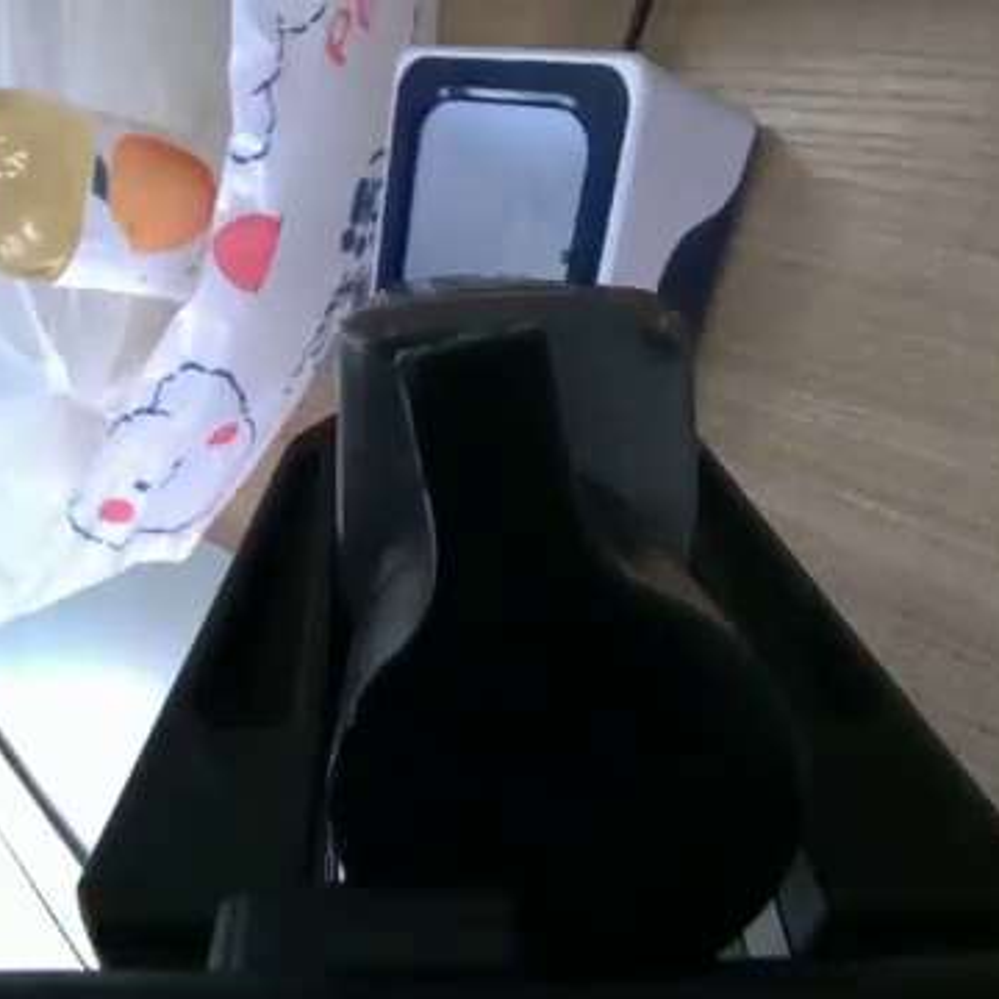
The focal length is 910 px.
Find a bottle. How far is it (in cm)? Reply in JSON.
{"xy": [76, 195], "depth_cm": 30.1}
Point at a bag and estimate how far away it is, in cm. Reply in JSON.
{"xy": [65, 425], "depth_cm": 41.2}
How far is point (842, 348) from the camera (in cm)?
24.9
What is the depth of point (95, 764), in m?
2.100
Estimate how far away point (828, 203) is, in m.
0.253
